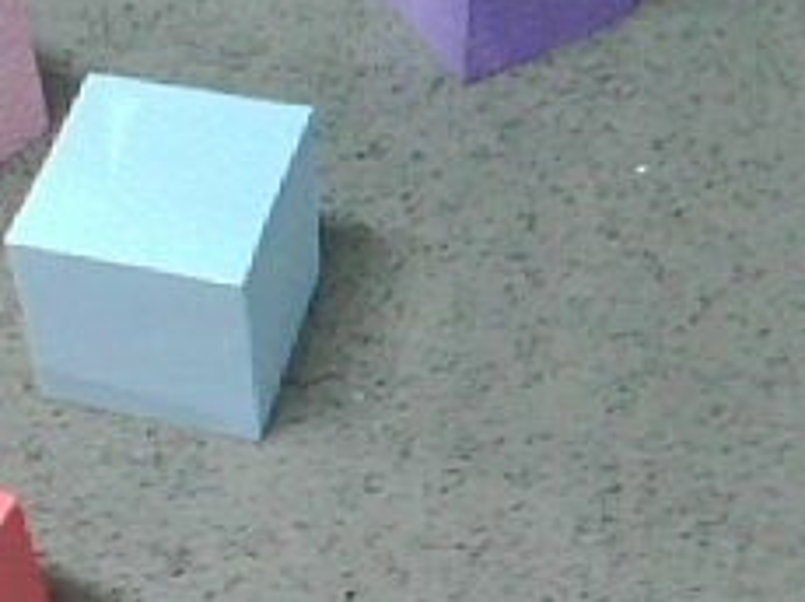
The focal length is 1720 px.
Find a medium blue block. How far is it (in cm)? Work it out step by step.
Position in the image: (166, 229)
Endpoints: (137, 411), (190, 90)
Size in the image = √((190 − 137)² + (411 − 90)²) = 325 px
Actual size ≈ 8.2 cm
Distance from the camera = focal length × actual size / size in the image = 1720 × 8.2 / 325 = 43.4 cm
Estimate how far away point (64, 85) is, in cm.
52.5
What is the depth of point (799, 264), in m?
0.460
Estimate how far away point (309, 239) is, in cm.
44.9
